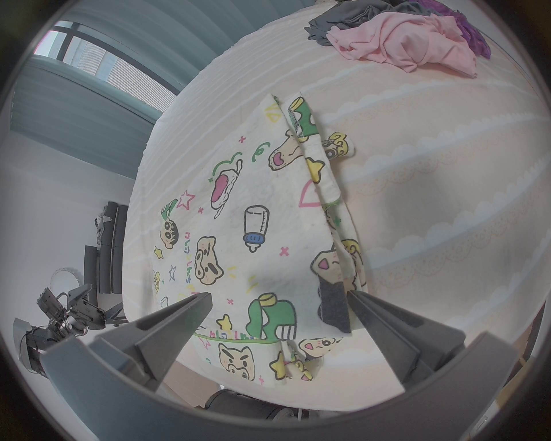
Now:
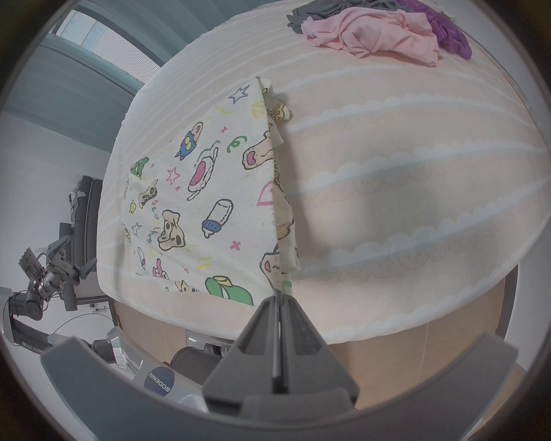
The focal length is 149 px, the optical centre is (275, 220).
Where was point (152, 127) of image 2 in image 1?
[173, 160]
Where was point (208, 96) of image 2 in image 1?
[235, 126]
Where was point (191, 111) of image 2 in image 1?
[217, 144]
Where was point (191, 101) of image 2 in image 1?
[216, 131]
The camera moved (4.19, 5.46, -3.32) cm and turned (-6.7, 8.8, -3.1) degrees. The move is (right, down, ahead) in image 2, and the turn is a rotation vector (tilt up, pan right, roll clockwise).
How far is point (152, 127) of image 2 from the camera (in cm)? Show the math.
In image 1: (173, 160)
Lens distortion: too large to triangulate
Estimated depth ~ 30.6 cm
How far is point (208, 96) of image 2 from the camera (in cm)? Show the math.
In image 1: (235, 126)
Lens distortion: too large to triangulate
Estimated depth ~ 22.3 cm
